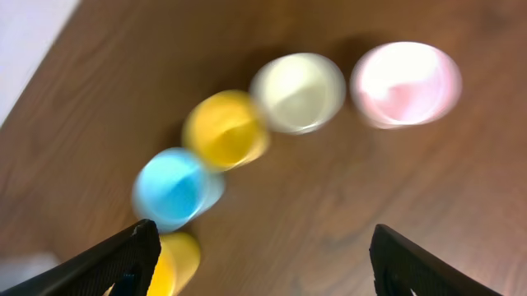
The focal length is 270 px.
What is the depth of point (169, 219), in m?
0.276
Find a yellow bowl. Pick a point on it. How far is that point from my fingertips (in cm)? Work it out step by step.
Where the fingertips would meet: pixel (260, 245), depth: about 9.5 cm
Yellow bowl: pixel (226, 136), depth: about 29.7 cm
Forward = object depth - fingertip depth = 29.7 - 9.5 = 20.2 cm
Right of the fingertips: about -3.9 cm
Down from the fingertips: about -4.7 cm
Straight-line distance = sqrt(forward^2 + right^2 + down^2) = sqrt(20.2^2 + (-3.9)^2 + (-4.7)^2) = 21.1 cm
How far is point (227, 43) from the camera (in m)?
0.365
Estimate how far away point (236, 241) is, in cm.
33.4
